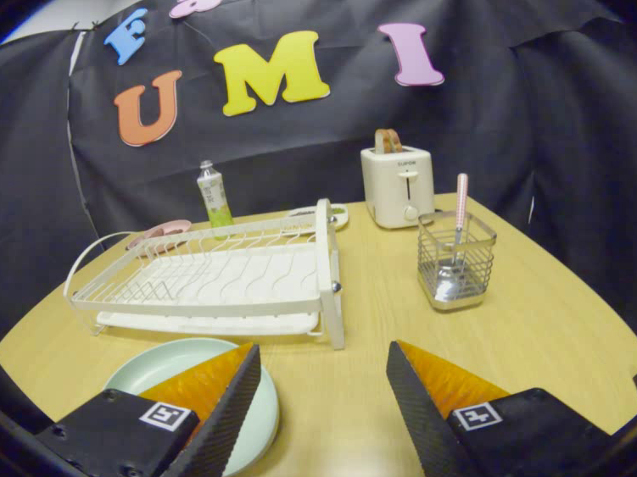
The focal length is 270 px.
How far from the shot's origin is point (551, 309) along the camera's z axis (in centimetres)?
22.0

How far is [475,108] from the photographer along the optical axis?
66.8 cm

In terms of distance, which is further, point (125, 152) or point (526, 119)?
point (125, 152)

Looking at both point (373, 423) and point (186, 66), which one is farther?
point (186, 66)

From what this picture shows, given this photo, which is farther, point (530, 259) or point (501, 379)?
point (530, 259)

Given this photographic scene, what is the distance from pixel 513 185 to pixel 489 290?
2.339 feet

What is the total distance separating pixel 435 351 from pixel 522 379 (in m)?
0.100

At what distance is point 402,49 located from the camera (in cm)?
61.0

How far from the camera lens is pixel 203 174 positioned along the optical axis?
584mm

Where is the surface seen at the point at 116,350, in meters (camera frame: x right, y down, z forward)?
(-0.281, 0.174, 0.265)

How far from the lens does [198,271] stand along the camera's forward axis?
1.504 feet

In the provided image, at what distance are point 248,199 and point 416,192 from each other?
54.1cm

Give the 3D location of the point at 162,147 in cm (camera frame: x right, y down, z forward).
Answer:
(-53.1, -35.3, 76.7)

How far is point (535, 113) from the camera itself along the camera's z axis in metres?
0.596

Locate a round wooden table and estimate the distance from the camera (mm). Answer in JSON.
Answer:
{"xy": [541, 337], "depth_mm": 192}

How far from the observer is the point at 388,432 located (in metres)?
0.152

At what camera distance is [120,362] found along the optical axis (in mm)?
241

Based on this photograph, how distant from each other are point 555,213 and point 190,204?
3.977 ft
